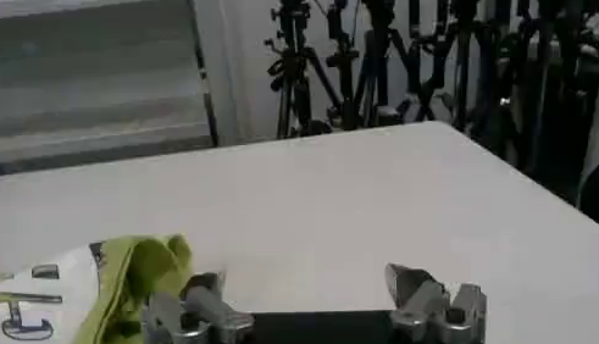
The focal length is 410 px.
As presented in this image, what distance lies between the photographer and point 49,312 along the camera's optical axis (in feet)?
0.973

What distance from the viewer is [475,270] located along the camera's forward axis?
345 mm

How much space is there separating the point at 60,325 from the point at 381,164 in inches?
17.20

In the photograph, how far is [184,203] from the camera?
0.539 meters

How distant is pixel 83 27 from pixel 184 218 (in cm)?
120.4

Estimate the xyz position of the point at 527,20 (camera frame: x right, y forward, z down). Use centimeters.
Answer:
(77.1, 137.8, -51.1)

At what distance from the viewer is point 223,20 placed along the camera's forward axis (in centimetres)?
155.1

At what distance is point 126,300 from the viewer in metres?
0.331

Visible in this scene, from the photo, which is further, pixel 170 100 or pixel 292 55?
pixel 170 100

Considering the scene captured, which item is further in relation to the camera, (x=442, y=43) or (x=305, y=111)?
(x=442, y=43)

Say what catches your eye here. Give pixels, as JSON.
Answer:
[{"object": "T-shirt", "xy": [16, 325]}]

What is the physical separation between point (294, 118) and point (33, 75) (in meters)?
0.963

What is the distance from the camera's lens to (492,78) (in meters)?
1.213

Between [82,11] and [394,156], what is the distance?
4.169 feet

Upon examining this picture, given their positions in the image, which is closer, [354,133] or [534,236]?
[534,236]

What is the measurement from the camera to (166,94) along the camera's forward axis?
4.887 feet

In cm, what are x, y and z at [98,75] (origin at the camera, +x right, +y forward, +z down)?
(-71.5, 144.6, -34.3)

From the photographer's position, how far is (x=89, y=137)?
45.18 inches
